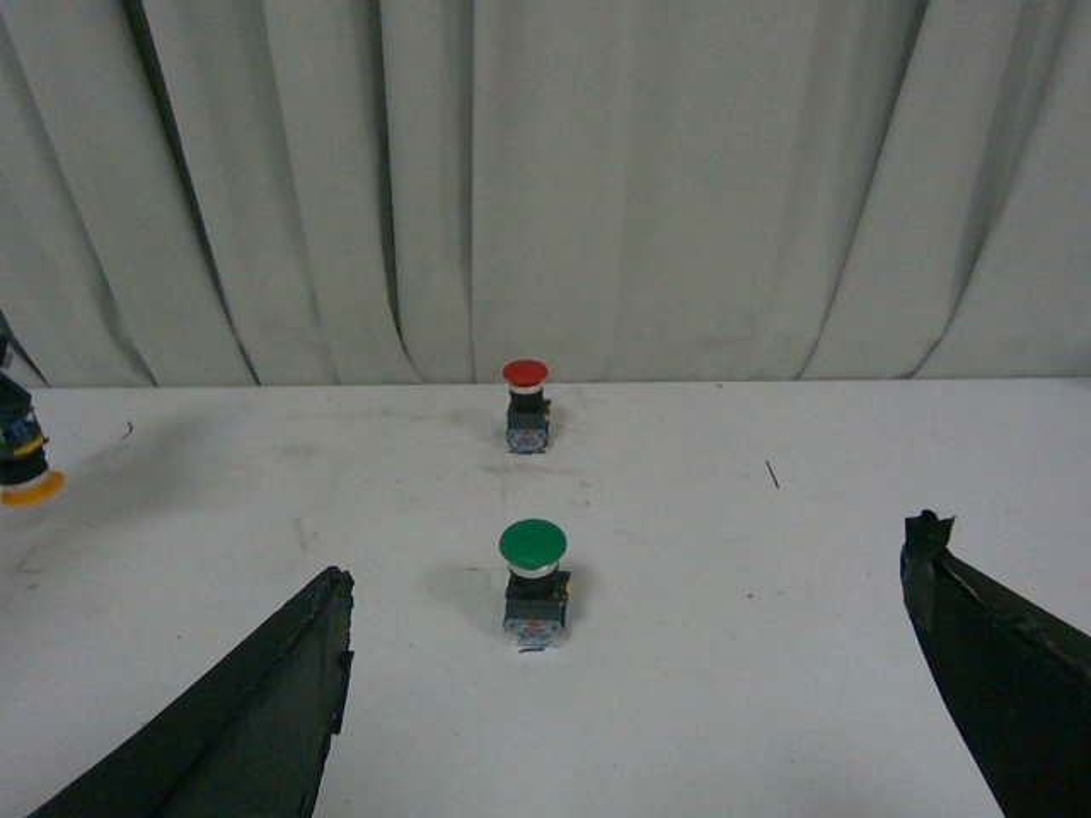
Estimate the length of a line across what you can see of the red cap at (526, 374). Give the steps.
Real size ≈ 3.7 cm
Edge pixels: (503, 374), (548, 374)
Apparent size = 548 - 503 = 45 px
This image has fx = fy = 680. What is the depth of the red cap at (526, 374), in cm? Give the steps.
Distance from the camera = focal length × real size / apparent size = 680 × 3.7 / 45 = 55.9 cm
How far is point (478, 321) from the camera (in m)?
0.652
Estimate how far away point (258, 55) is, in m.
0.522
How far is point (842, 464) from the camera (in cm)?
57.5
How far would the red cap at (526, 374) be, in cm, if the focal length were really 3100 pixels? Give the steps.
Distance from the camera = focal length × real size / apparent size = 3100 × 3.7 / 45 = 254.9 cm
